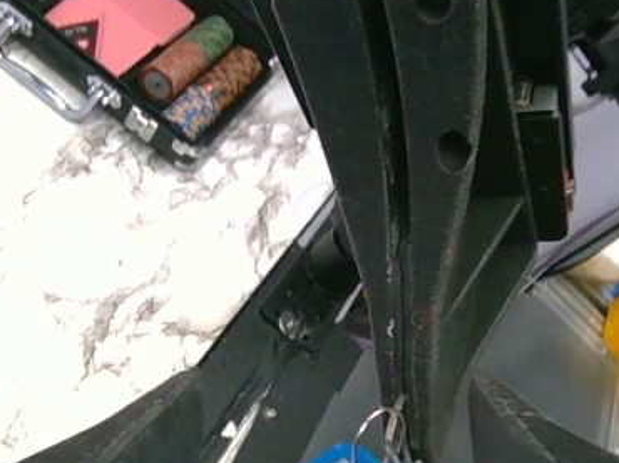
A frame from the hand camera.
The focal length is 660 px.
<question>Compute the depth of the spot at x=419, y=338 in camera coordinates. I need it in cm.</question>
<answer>16.0 cm</answer>
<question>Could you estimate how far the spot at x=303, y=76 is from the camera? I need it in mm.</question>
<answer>164 mm</answer>
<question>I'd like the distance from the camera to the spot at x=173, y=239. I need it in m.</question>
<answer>0.633 m</answer>
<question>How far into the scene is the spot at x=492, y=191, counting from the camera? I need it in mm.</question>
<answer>187 mm</answer>
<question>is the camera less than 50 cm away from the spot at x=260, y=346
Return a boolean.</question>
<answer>false</answer>
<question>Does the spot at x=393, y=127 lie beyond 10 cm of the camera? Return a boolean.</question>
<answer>true</answer>
